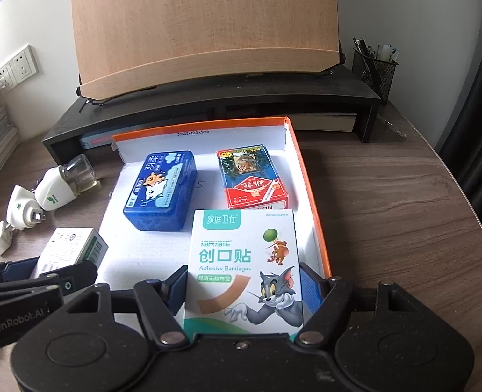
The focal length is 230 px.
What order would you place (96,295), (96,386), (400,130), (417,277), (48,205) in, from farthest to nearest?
1. (400,130)
2. (48,205)
3. (417,277)
4. (96,295)
5. (96,386)

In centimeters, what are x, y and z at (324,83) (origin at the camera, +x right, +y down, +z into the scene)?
(11.0, -15.1, 27.9)

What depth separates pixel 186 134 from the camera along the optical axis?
0.28 m

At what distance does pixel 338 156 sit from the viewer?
0.29 m

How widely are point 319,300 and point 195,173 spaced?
0.20 meters

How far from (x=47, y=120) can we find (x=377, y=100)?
711 millimetres

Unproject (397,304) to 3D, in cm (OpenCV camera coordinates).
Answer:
(6.0, 4.0, 6.9)

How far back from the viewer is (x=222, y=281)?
0.12 meters

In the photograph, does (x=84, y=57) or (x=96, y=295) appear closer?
(x=96, y=295)

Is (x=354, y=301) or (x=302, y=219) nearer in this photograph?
(x=354, y=301)

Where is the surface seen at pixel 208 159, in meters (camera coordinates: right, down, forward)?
(-0.041, -0.046, 0.296)

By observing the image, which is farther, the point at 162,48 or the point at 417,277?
the point at 162,48

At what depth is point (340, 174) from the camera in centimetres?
27.2

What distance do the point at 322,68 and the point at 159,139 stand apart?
0.24 meters

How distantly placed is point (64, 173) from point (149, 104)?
14.4 centimetres

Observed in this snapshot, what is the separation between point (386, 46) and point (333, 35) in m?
0.14

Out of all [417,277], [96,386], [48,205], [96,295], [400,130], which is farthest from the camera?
[400,130]

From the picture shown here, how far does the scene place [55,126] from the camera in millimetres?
286

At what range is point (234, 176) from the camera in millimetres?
248

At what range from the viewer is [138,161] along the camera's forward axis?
1.010 ft

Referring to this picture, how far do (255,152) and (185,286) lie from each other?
0.19 metres

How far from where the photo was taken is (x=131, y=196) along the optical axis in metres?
0.22

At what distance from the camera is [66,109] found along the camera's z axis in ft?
1.44
